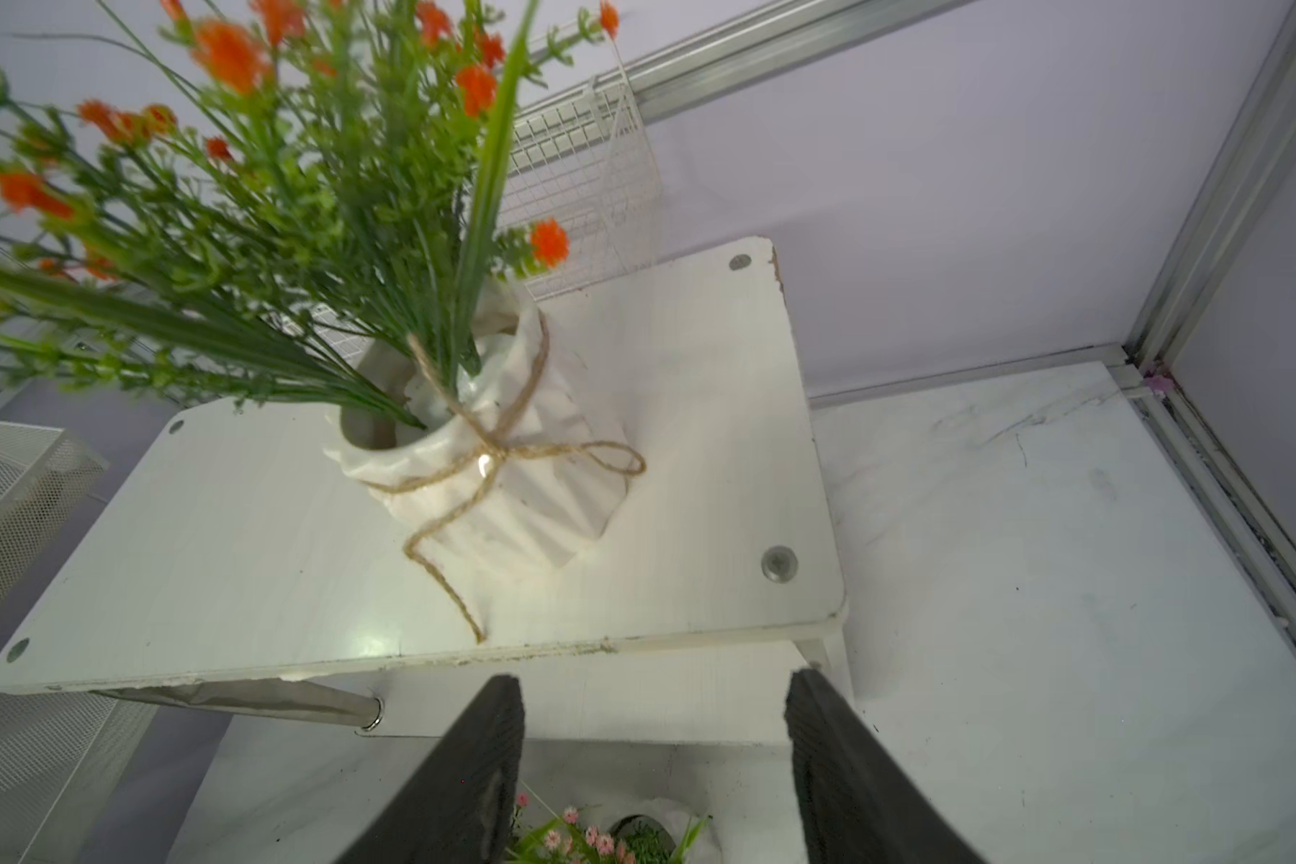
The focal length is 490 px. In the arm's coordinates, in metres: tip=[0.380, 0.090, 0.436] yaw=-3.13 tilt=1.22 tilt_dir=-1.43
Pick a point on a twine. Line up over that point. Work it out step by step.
Twine: pixel (492, 448)
Spot straight below the gripper: (829, 847)
Offset right in the picture ≈ -0.049 m
Offset up in the picture ≈ 0.068 m
Picture right, in the arm's axes = (cos(yaw), sin(yaw)) = (cos(-3.13), sin(-3.13)) = (-1.000, -0.012)
Picture up, in the arm's axes = (-sin(yaw), cos(yaw)) = (0.012, -1.000)
Move = offset right × picture right + offset up × picture up = -0.049 × (-1.000, -0.012) + 0.068 × (0.012, -1.000) = (0.050, -0.067) m
New position = tip + move = (0.380, 0.090) + (0.050, -0.067) = (0.430, 0.023) m
Length of the move = √(0.050² + (-0.067)²) = 0.084 m
Lined up to begin with (within 0.02 m)? 0.084 ≥ 0.02, so no
